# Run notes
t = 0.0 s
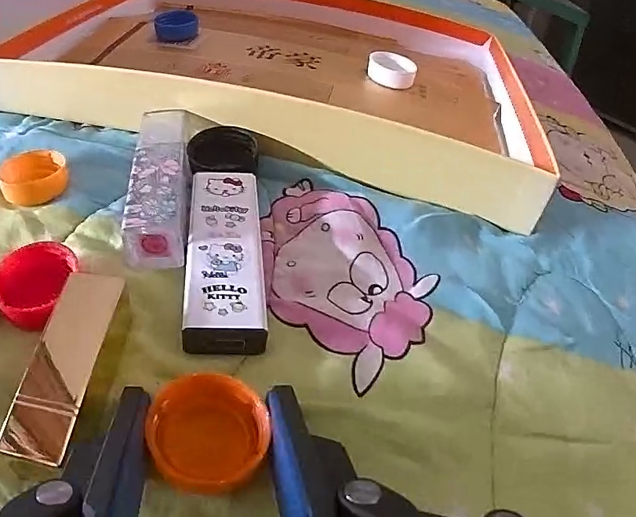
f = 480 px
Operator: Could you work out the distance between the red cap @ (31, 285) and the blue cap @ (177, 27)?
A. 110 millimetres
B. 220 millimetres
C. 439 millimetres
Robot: B. 220 millimetres
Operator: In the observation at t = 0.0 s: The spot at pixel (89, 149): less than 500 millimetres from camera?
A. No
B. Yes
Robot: B. Yes
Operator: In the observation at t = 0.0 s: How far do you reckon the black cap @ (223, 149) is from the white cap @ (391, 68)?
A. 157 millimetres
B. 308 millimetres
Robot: A. 157 millimetres
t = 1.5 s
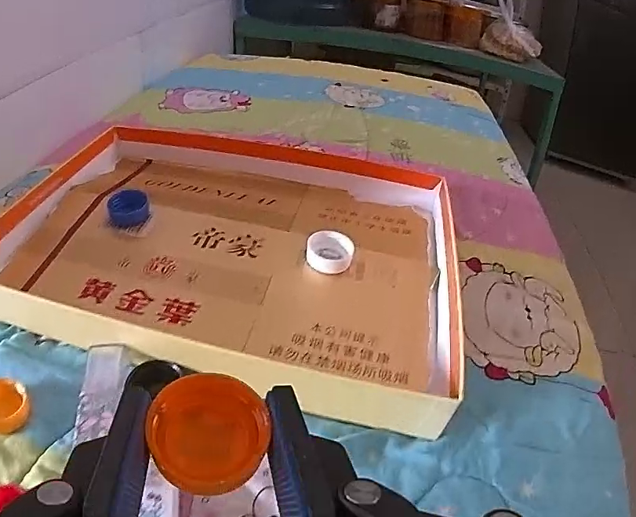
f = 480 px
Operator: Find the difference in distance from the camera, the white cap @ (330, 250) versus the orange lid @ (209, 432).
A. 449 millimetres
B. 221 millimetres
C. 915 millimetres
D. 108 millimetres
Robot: B. 221 millimetres
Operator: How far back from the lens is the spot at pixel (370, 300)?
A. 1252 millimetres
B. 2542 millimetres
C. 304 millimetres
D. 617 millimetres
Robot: C. 304 millimetres
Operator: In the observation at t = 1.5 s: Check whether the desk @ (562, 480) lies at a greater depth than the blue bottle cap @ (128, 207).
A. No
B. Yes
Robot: A. No
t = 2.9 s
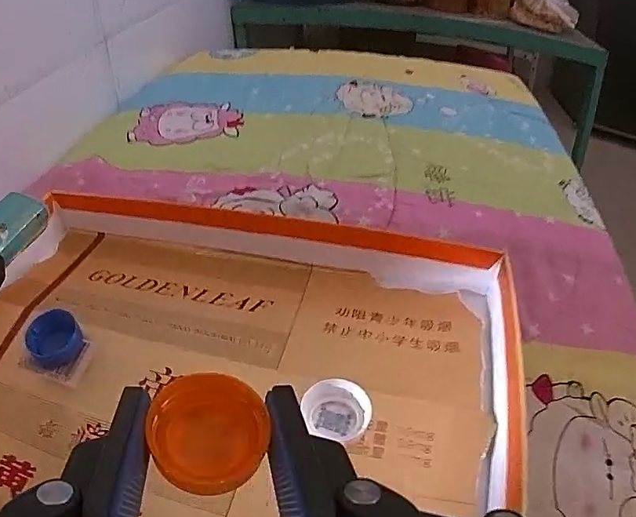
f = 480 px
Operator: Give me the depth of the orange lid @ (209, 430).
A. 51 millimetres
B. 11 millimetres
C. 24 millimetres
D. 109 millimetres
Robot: D. 109 millimetres
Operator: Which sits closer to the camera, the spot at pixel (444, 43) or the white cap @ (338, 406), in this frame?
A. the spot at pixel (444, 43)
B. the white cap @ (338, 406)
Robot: B. the white cap @ (338, 406)
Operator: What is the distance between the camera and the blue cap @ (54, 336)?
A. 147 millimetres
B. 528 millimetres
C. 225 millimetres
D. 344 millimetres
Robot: C. 225 millimetres
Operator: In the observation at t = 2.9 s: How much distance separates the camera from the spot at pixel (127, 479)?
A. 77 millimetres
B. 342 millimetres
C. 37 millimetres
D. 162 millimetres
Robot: A. 77 millimetres
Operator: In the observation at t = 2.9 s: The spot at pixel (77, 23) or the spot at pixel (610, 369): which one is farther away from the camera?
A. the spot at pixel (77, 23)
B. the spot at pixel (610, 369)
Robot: A. the spot at pixel (77, 23)
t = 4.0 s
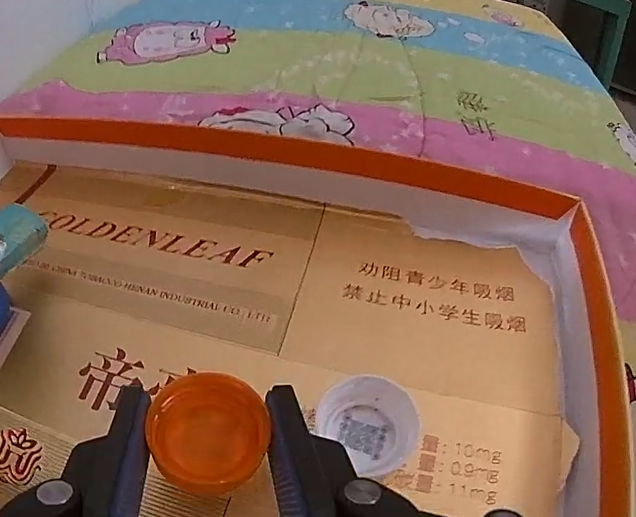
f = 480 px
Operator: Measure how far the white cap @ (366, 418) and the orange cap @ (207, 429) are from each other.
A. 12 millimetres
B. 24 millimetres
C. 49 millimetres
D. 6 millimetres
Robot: C. 49 millimetres
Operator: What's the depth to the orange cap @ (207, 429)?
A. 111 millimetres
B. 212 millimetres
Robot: A. 111 millimetres
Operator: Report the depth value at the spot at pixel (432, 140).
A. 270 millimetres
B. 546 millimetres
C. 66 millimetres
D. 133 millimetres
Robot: A. 270 millimetres
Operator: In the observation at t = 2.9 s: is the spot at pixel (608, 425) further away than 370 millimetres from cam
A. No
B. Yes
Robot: A. No
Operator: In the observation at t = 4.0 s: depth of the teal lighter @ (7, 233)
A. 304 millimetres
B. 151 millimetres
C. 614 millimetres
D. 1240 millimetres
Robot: B. 151 millimetres
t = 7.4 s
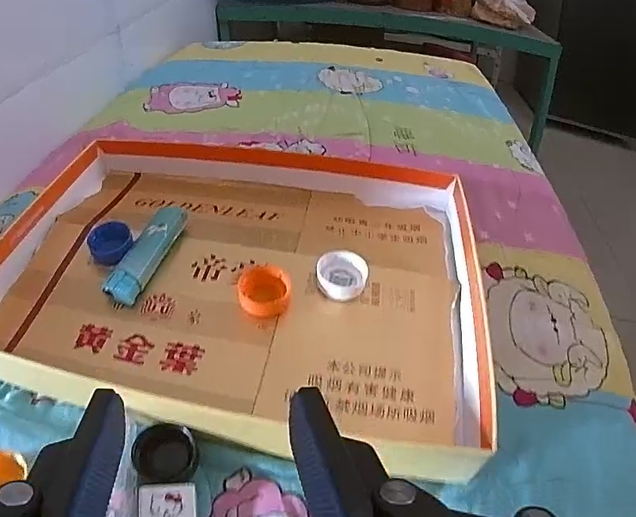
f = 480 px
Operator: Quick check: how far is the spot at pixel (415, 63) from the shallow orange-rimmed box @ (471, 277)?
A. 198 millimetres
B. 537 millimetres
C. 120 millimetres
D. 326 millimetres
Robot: B. 537 millimetres
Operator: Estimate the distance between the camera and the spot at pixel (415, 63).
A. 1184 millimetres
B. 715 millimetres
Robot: B. 715 millimetres
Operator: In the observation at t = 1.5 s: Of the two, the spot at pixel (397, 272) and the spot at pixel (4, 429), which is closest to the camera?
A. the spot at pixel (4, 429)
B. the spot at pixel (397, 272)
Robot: A. the spot at pixel (4, 429)
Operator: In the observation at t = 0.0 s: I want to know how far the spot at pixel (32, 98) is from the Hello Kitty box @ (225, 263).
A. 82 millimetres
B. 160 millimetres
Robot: B. 160 millimetres
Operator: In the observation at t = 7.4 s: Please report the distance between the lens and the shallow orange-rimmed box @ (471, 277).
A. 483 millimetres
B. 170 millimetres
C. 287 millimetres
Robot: C. 287 millimetres
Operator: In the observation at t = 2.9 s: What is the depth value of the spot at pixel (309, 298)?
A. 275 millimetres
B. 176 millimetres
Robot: A. 275 millimetres
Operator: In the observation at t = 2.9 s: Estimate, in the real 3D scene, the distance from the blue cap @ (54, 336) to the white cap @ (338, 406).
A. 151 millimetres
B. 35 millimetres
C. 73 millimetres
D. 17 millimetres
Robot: A. 151 millimetres
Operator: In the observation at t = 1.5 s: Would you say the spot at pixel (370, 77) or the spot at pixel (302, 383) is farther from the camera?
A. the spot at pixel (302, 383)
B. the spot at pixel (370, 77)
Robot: B. the spot at pixel (370, 77)
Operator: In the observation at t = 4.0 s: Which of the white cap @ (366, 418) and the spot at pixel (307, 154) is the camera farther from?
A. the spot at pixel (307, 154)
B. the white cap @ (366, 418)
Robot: A. the spot at pixel (307, 154)
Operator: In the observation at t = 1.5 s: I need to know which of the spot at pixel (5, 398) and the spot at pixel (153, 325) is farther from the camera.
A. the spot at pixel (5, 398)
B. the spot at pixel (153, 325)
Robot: B. the spot at pixel (153, 325)
